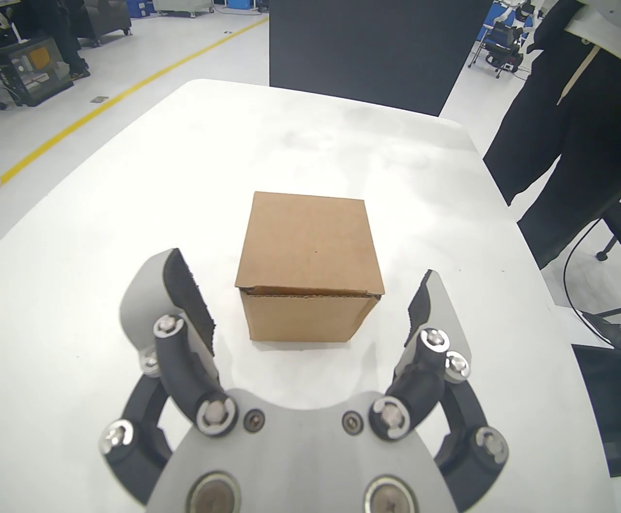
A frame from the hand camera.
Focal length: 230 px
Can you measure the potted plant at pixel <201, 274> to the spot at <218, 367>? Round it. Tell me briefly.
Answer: I don't see any potted plant in this image.
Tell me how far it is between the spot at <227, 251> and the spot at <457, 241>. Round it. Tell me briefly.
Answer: The real-world distance between the spot at <227, 251> and the spot at <457, 241> is approximately 26 centimetres.
